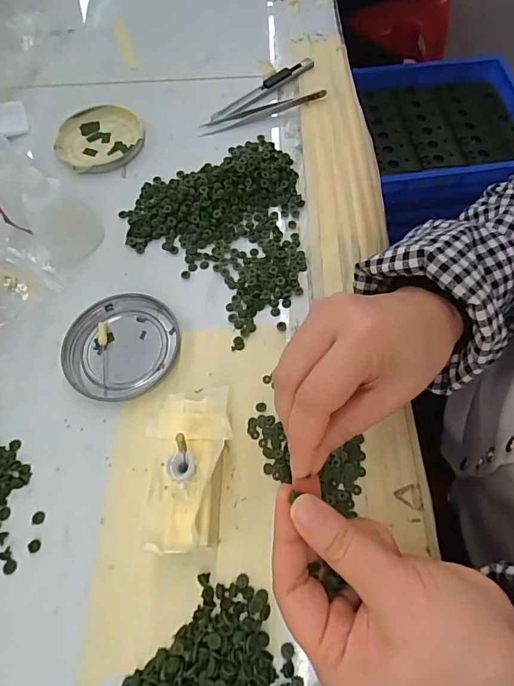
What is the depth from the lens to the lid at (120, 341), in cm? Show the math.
Edge pixels: (61, 347), (179, 347)
Actual size across the line of sight ≈ 8.4 cm
Size in pixels = 179 - 61 = 118 px
Focal length ≈ 450 px
Depth = focal length * actual size / size in pixels = 450 * 8.4 / 118 = 32.0 cm
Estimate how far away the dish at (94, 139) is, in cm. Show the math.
Edge pixels: (54, 139), (145, 139)
Actual size across the line of sight ≈ 8.5 cm
Size in pixels = 145 - 54 = 91 px
Depth = focal length * actual size / size in pixels = 450 * 8.5 / 91 = 42.0 cm
